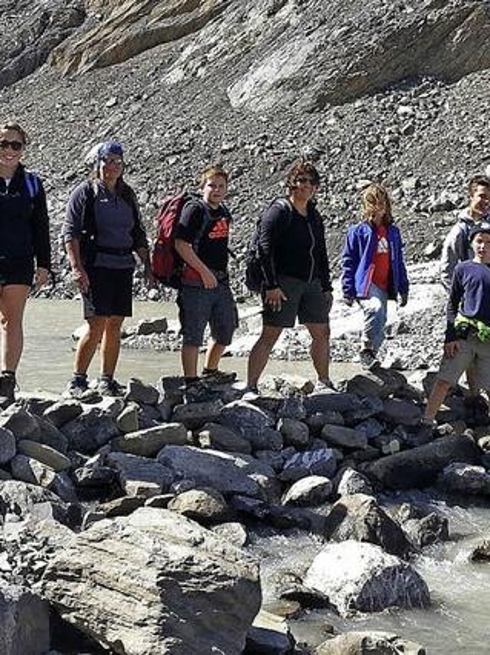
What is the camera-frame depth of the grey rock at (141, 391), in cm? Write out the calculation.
Opposite edges: (126, 387), (159, 398)
Actual span across the view ≈ 26.9 cm
Apparent span = √((159 − 126)² + (398 − 387)²) = 35 px
Focal length ≈ 1040 px
Distance from the camera = focal length × actual span ÷ apparent span = 1040 × 26.9 ÷ 35 = 799.3 cm
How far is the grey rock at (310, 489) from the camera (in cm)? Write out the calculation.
Opposite edges: (282, 497), (334, 492)
Actual span across the view ≈ 37.0 cm
Apparent span = √((334 − 282)² + (497 − 492)²) = 52 px
Distance from the camera = focal length × actual span ÷ apparent span = 1040 × 37.0 ÷ 52 = 740.0 cm
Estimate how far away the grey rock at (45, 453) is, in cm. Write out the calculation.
Opposite edges: (17, 442), (71, 467)
Actual span across the view ≈ 39.9 cm
Apparent span = √((71 − 17)² + (467 − 442)²) = 60 px
Distance from the camera = focal length × actual span ÷ apparent span = 1040 × 39.9 ÷ 60 = 691.6 cm
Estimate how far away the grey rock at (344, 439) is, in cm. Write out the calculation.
Opposite edges: (320, 431), (367, 443)
Actual span across the view ≈ 38.3 cm
Apparent span = √((367 − 320)² + (443 − 431)²) = 49 px
Distance from the camera = focal length × actual span ÷ apparent span = 1040 × 38.3 ÷ 49 = 812.9 cm
